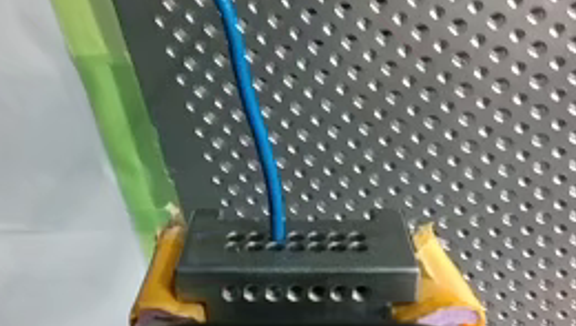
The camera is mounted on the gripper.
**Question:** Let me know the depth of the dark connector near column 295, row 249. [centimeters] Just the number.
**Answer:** 12.0

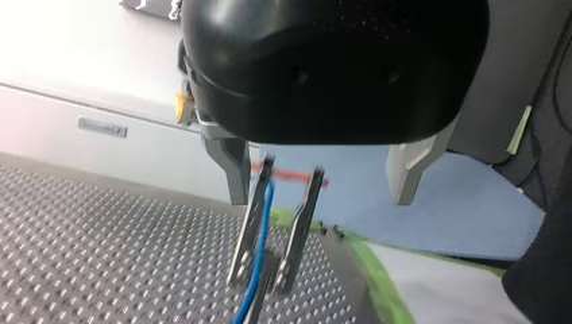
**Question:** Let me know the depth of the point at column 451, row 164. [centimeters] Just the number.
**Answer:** 110.9

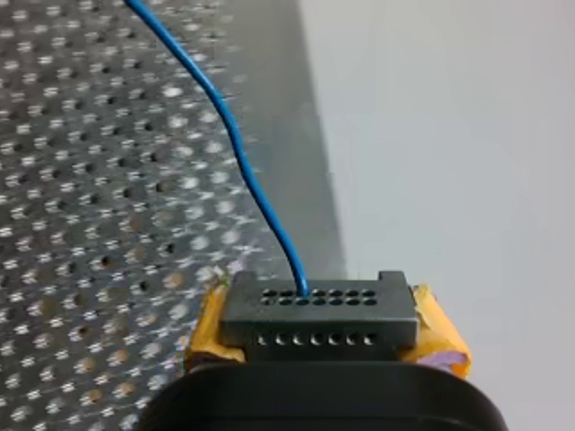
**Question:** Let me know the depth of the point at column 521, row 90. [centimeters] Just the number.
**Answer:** 37.9

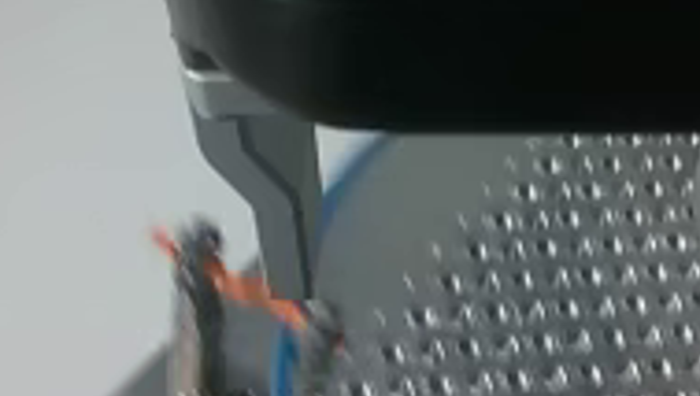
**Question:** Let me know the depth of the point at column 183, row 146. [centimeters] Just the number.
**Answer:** 44.1

